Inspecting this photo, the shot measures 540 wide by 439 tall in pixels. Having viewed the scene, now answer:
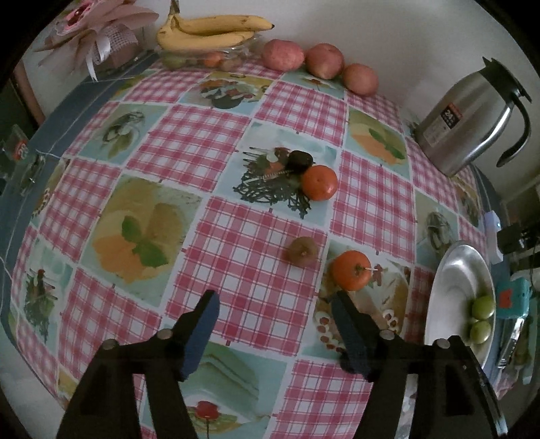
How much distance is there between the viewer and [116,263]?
0.16 metres

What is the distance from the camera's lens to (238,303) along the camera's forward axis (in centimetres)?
17.0

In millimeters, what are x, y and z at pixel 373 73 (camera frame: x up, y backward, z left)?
(311, -264, -189)

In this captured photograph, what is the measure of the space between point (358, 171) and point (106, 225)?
0.30m

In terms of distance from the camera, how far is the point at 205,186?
200 mm

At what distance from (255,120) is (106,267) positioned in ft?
0.81

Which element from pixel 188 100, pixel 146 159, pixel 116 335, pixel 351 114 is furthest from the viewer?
pixel 351 114

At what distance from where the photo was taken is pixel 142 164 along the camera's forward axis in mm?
196

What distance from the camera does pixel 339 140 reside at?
24.9 cm

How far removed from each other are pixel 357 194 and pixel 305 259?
4.43 inches

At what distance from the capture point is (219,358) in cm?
15.1

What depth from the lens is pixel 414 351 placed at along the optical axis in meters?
0.06

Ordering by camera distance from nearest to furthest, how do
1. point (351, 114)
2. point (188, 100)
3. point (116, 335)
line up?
1. point (116, 335)
2. point (188, 100)
3. point (351, 114)

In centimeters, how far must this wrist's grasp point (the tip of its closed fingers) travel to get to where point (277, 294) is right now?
5.0

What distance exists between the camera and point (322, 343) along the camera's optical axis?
16.9 cm

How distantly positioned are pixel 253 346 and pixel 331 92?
1.281 feet

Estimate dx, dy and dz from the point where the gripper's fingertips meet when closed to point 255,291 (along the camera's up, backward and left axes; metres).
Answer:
(-0.012, -0.045, 0.016)

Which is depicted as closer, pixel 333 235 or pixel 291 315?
pixel 291 315

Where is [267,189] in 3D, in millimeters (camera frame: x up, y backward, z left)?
(50, -209, 6)

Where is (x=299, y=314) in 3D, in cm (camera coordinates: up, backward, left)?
(-6.8, -17.5, -2.3)

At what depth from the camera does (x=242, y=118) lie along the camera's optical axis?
9.29 inches

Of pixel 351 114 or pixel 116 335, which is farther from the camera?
pixel 351 114

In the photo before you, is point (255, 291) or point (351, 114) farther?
point (351, 114)

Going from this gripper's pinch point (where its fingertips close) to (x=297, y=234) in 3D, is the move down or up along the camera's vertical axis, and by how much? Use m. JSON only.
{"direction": "up", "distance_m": 0.037}

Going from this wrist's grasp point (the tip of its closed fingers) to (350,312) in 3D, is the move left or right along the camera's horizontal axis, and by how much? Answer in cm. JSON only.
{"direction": "right", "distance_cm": 3.7}

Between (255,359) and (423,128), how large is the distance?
0.45 metres

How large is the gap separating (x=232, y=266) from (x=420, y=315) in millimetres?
224
